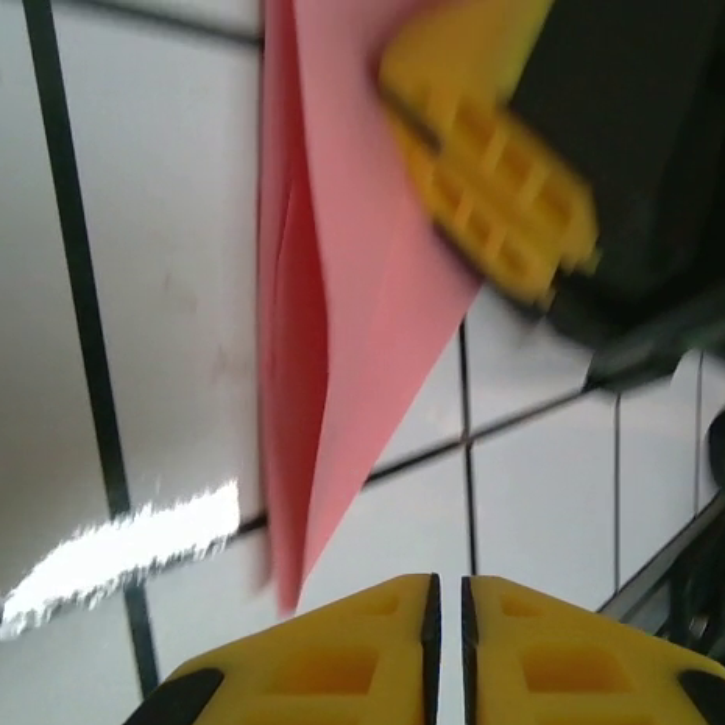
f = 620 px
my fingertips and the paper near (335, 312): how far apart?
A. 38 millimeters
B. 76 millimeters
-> B.
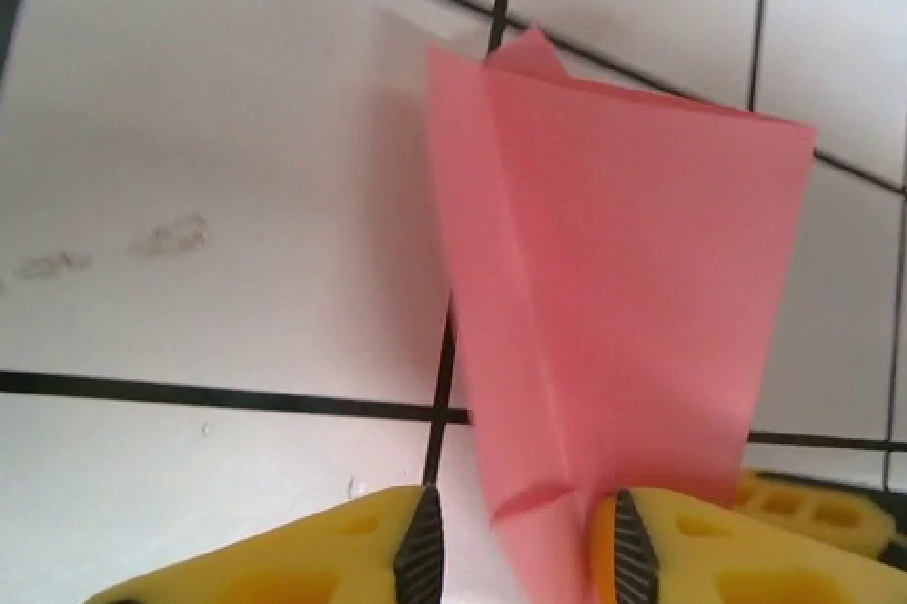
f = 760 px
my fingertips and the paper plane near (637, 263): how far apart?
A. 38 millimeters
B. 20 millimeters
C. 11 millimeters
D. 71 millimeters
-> D.
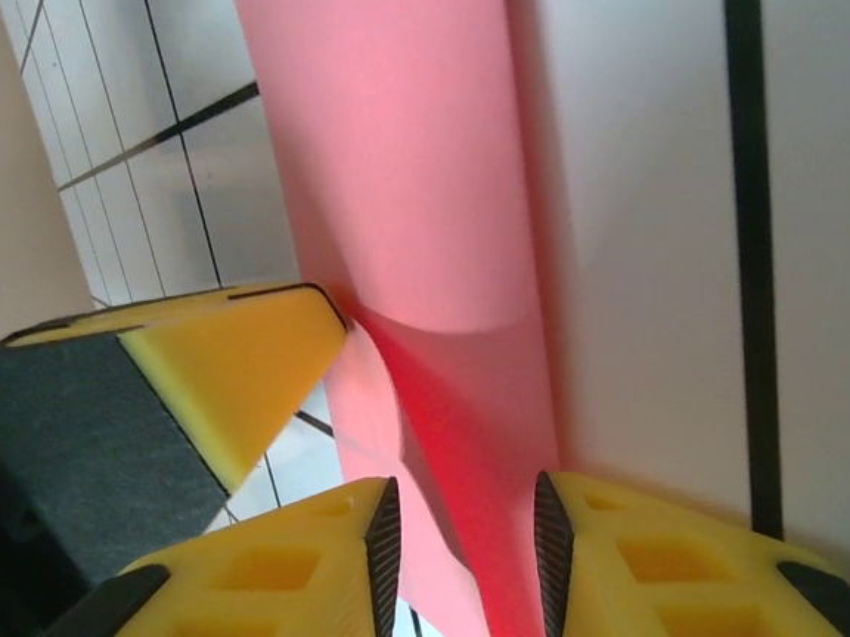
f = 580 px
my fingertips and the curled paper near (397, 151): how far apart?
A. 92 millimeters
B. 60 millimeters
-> B.
